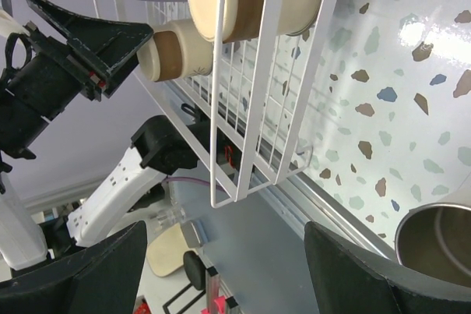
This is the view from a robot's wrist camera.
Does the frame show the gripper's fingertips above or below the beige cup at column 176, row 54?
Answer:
Below.
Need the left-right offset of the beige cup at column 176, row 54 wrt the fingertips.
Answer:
Left: 6.3 centimetres.
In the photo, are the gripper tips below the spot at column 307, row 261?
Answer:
No.
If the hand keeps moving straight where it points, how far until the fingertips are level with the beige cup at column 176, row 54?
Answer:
28.9 centimetres.
